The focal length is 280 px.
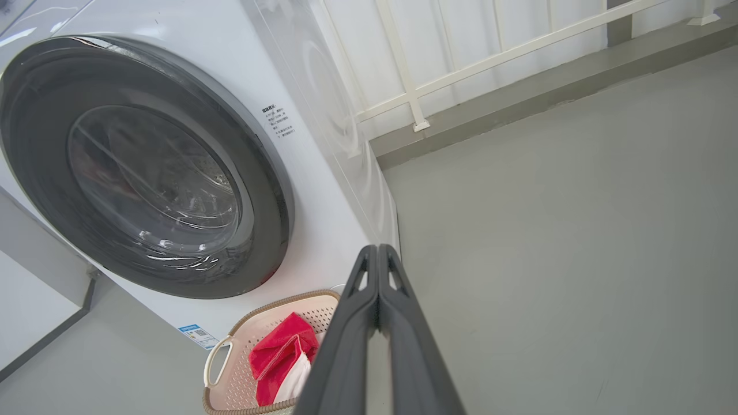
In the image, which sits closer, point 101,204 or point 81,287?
point 101,204

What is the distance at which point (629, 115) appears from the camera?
86.9 cm

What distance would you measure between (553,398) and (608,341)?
131mm

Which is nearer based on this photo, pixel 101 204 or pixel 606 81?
pixel 101 204

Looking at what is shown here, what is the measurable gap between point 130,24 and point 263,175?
0.796 feet

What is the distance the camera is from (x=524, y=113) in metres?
1.13

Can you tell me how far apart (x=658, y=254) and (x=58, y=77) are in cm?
98.9

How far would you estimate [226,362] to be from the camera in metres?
0.59

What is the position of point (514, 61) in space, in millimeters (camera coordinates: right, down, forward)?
(647, -758, 1237)

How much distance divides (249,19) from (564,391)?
65.9cm

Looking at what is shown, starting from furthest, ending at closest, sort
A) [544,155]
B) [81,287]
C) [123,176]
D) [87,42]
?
1. [81,287]
2. [544,155]
3. [123,176]
4. [87,42]

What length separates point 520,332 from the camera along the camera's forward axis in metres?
0.50

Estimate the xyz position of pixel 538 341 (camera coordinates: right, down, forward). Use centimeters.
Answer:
(28.9, 18.6, 47.8)

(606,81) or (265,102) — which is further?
(606,81)

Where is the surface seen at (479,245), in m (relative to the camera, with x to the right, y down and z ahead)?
(0.280, 0.033, 0.720)

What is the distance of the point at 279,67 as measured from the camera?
38.1cm

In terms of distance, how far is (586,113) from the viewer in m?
0.98

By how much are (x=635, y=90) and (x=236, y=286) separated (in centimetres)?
141.4

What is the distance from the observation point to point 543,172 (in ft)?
2.75

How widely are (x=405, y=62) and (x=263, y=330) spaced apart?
110.5 centimetres

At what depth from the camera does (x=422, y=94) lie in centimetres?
122.4

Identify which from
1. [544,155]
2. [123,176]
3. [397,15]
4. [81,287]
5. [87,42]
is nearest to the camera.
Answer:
[87,42]

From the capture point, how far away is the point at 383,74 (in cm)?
127.2
